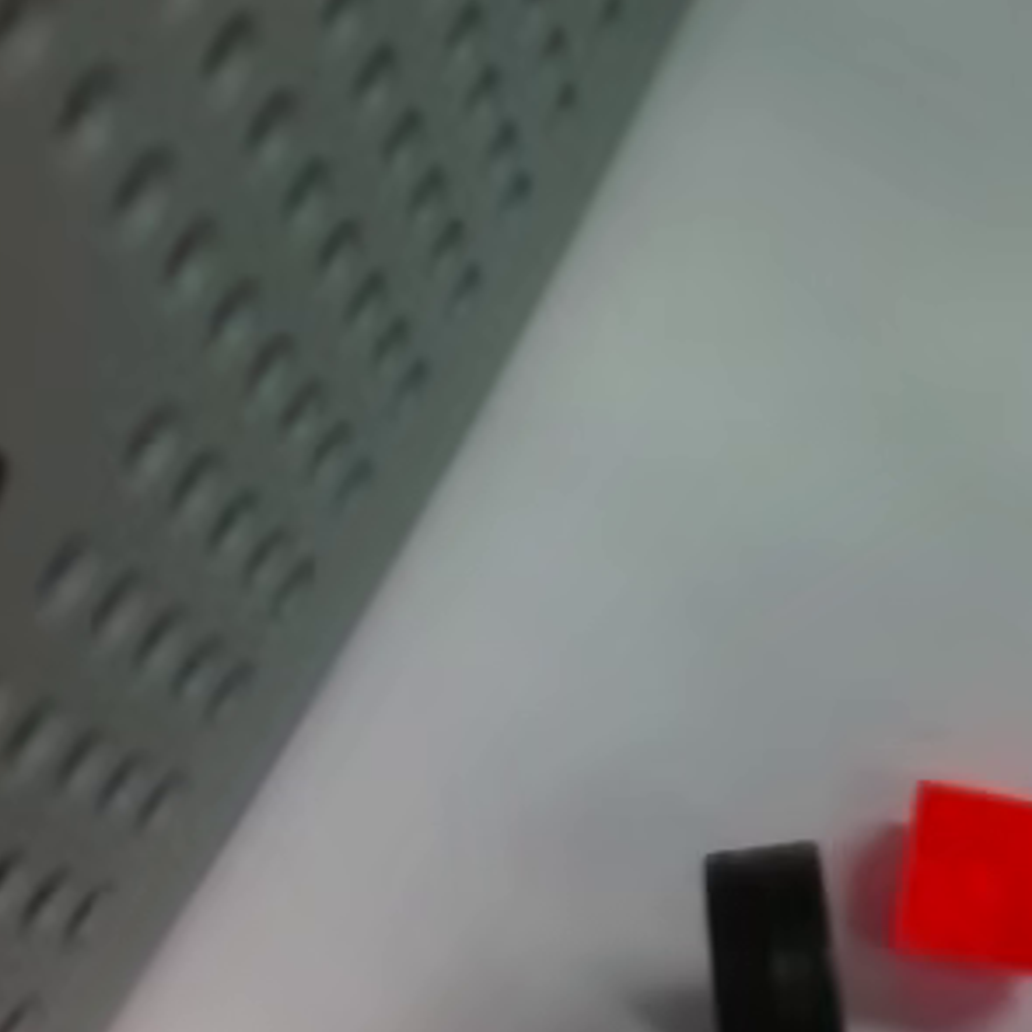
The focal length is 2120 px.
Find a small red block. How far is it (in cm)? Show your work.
Location: (991, 858)
Edges: (972, 965), (1001, 796)
Size in pixels = √((1001 - 972)² + (965 - 796)²) = 171 px
True size ≈ 1.6 cm
Depth = focal length × true size / size in pixels = 2120 × 1.6 / 171 = 19.8 cm
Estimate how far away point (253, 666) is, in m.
0.183
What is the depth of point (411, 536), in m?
0.221
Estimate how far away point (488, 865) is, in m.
0.211
